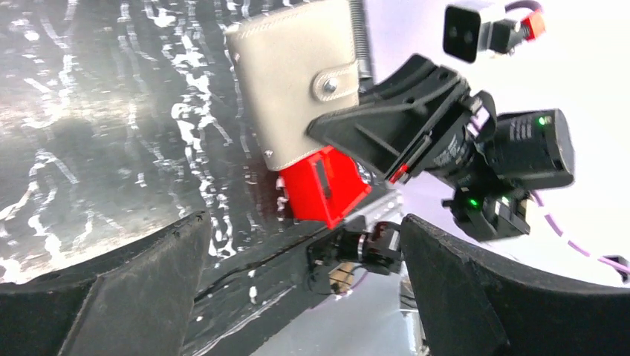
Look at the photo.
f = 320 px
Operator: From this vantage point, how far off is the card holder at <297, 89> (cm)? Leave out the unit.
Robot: 21.5
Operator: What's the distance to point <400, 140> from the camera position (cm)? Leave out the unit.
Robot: 26.4
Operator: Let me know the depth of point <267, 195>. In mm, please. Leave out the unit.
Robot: 510
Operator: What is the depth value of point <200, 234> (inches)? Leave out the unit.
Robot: 5.4
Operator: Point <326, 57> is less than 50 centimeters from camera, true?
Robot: yes
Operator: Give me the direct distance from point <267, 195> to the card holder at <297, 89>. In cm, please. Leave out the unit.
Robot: 31.2
